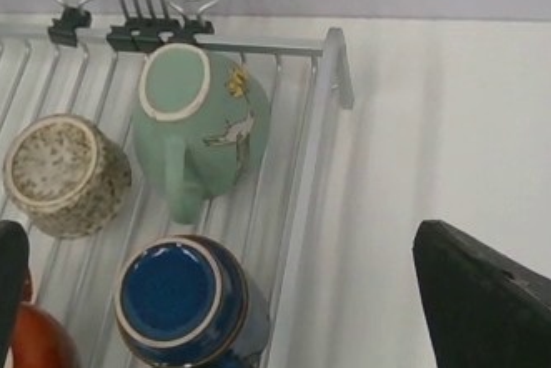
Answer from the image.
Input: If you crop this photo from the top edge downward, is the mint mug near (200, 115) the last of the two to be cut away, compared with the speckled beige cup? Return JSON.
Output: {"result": "no"}
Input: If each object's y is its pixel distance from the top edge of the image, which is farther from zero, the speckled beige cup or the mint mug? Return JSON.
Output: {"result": "the speckled beige cup"}
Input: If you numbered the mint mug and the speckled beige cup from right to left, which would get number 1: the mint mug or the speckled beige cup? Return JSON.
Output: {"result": "the mint mug"}
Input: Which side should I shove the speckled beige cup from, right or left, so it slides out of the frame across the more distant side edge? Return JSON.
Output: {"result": "left"}
